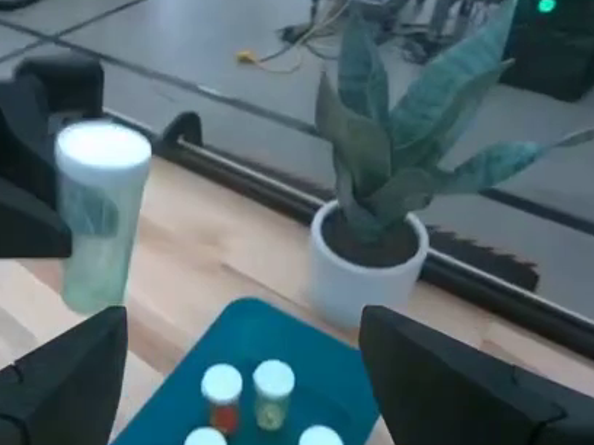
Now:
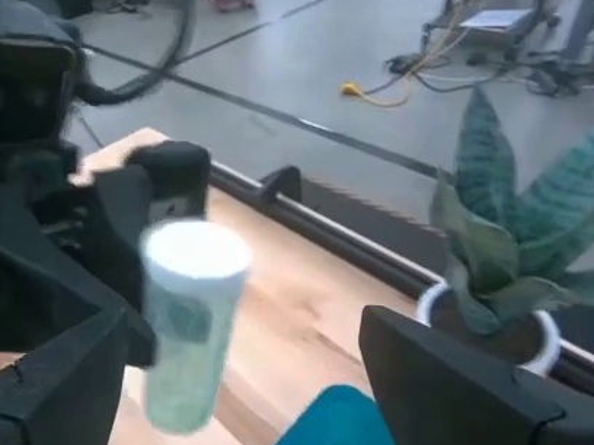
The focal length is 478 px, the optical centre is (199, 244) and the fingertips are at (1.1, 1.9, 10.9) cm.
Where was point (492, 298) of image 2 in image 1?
[373, 200]
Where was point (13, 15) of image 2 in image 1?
out of view
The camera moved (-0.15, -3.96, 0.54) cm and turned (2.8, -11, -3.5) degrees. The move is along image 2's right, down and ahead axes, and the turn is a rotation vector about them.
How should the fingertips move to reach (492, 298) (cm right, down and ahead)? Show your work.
In image 1: (373, 200)
Lens distortion: small
Without the rotation = (373, 200) rotated by (-2.8, 11, 3.5) degrees = (487, 235)
Shift in y = 235 - 298 = -63 px
Pixels from centre = 235 - 244 = -9 px
Depth = (focal length * move down - pixels from centre * move ahead) / shift = (478 * (-3.96) - (-9) * 0.54) / (-63) = (-1892.88 - (-4.86)) / (-63) = -1888.02 / (-63) = 30.0 cm
Right of the camera: about 18.6 cm
Down from the camera: about 3.5 cm
From the fingertips = (right, down, depth) - fingertips = (18.6, 3.5, 30.0) - (1.1, 1.9, 10.9) = (17.5, 1.6, 19.1) cm
Between the fingers? no
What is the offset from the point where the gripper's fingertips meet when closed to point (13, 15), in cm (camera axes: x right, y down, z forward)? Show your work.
In image 1: out of view, so can't triangulate
Depth: about 17.9 cm
Right of the camera = (x - centre x) * depth / focal length = (13 - 199) * 17.9 / 478 = -7.0 cm
Down from the camera = (y - centre y) * depth / focal length = (15 - 244) * 17.9 / 478 = -8.6 cm
From the fingertips = (right, down, depth) - fingertips = (-7.0, -8.6, 17.9) - (1.1, 1.9, 10.9) = (-8.1, -10.5, 7.0) cm
Between the fingers? no
